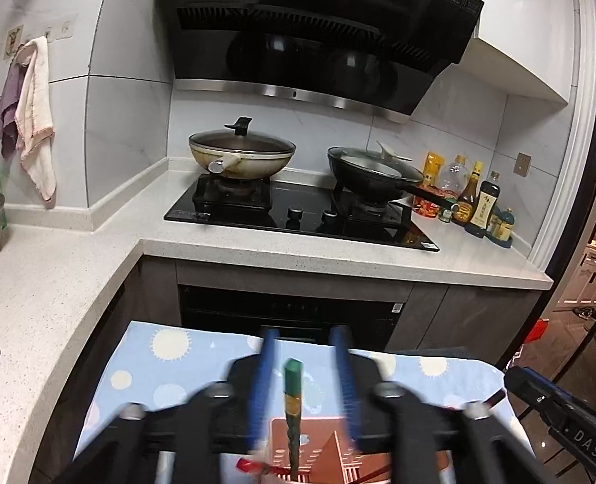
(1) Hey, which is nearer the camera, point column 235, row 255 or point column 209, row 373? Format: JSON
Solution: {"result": "point column 209, row 373"}
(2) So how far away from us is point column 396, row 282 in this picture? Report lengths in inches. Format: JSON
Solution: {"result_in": 27.6}
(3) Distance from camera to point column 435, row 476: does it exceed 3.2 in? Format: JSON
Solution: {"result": false}
